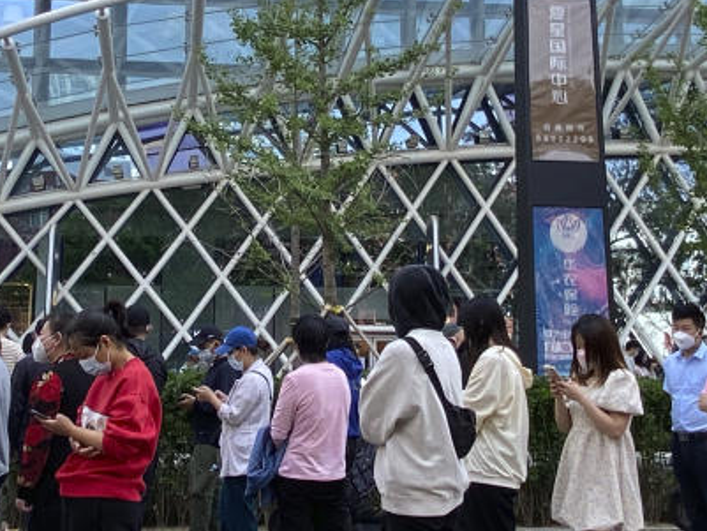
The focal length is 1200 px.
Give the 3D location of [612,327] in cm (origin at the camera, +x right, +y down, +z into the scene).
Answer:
(143, 34, 679)

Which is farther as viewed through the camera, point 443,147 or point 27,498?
point 443,147

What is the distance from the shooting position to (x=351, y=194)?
16.3 m

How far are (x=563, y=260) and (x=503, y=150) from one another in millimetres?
10512

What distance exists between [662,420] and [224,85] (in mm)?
7589

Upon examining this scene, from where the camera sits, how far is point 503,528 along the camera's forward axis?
6.31 meters

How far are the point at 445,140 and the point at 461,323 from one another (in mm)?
17971

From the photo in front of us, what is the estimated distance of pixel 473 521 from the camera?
634 centimetres

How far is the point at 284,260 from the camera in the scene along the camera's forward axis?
22.1 m

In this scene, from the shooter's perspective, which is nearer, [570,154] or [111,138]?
[570,154]

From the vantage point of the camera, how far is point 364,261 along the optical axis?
956 inches

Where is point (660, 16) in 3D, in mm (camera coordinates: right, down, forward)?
(5761, -4688, 22694)

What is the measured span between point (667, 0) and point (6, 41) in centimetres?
1178

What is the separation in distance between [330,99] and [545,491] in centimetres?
608

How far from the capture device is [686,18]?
2287 centimetres

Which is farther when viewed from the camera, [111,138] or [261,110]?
[111,138]

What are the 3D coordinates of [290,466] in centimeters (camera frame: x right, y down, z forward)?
(-37, 114, 694)

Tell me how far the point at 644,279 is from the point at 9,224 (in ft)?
43.2

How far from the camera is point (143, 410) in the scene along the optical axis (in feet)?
17.1

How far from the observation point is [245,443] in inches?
348

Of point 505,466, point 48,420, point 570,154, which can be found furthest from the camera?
point 570,154

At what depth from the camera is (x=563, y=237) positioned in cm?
1464

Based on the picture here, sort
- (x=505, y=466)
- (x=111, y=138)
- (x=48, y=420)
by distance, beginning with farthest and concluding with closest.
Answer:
(x=111, y=138) → (x=505, y=466) → (x=48, y=420)
